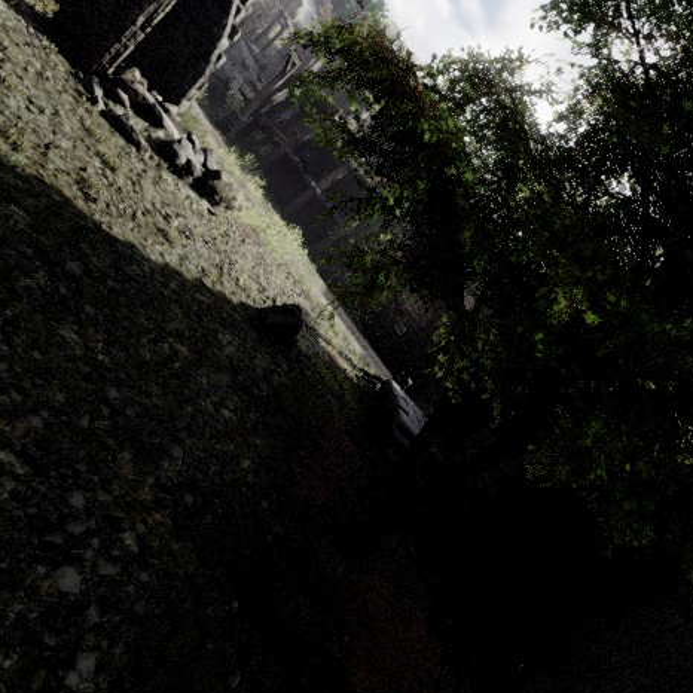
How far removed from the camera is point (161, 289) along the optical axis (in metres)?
8.82

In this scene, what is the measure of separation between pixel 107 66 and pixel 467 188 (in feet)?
33.8

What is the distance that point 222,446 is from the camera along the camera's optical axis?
23.9ft

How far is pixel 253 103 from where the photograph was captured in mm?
22793

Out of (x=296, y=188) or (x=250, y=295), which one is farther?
(x=296, y=188)

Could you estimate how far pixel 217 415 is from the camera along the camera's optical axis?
7.72 meters

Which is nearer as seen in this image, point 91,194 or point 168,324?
point 168,324

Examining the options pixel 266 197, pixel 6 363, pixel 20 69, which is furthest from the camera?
pixel 266 197

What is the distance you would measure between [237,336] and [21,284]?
441cm

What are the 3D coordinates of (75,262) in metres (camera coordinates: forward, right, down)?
(7.19, -3.75, -1.14)

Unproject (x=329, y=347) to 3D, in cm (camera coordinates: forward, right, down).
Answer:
(1601, -50, 8)

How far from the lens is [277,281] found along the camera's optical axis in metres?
15.5

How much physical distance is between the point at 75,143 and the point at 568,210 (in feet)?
28.9

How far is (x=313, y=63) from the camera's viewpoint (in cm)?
5263

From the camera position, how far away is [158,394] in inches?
271

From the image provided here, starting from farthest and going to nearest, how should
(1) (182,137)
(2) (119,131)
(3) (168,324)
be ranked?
(1) (182,137), (2) (119,131), (3) (168,324)

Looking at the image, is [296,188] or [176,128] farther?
[296,188]

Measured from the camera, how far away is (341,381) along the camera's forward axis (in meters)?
14.6

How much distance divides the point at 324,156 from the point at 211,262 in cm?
1701

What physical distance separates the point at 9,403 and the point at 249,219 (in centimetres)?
1274

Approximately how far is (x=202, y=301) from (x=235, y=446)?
3554 mm

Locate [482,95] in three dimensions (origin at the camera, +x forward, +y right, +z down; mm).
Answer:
(8019, 2289, -4122)

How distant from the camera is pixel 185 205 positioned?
40.5ft
